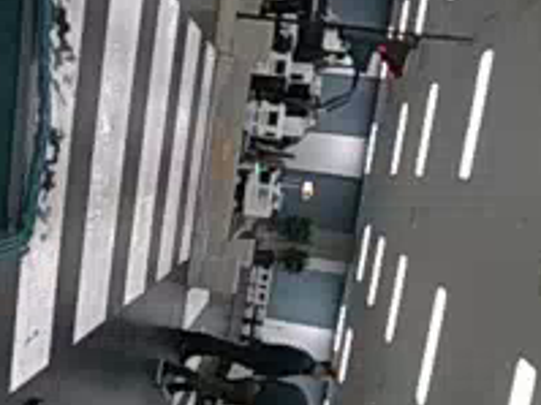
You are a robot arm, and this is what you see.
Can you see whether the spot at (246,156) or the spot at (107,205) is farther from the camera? the spot at (246,156)
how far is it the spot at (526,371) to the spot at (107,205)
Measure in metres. 2.87 m
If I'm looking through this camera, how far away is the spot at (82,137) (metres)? 2.84 m
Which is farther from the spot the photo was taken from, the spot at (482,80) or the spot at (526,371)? the spot at (482,80)
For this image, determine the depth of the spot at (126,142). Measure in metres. 3.54 m
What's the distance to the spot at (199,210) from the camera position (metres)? 6.70 m
